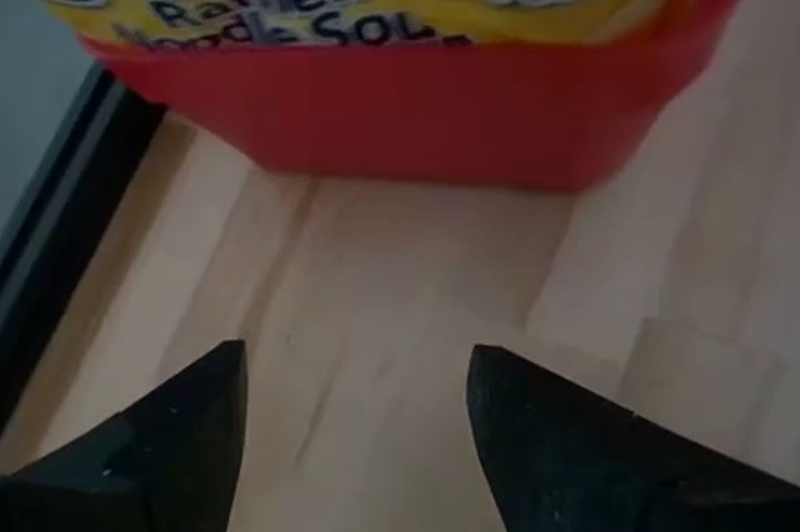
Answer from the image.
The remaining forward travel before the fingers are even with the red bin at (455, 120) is 2.0 cm.
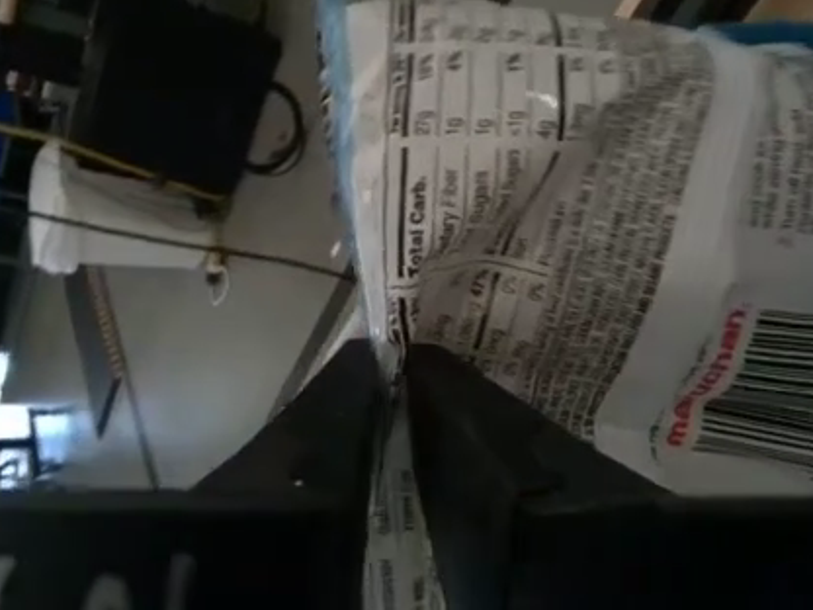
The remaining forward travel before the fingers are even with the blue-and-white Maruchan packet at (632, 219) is 0.5 cm.
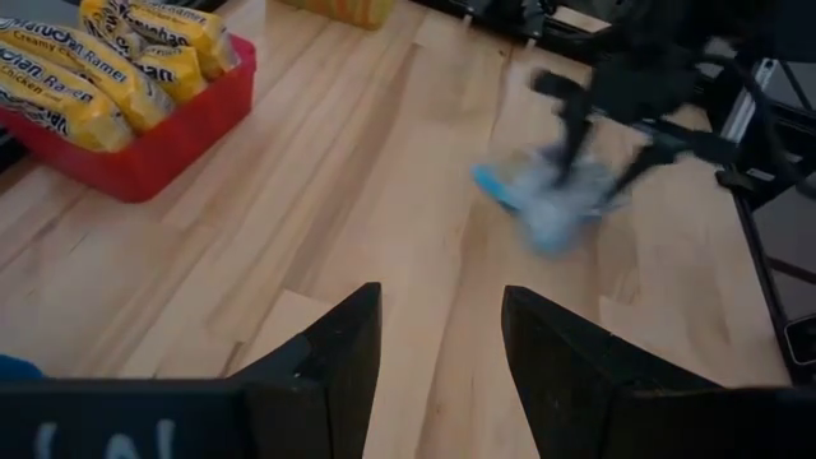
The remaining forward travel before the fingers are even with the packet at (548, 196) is 32.2 cm.
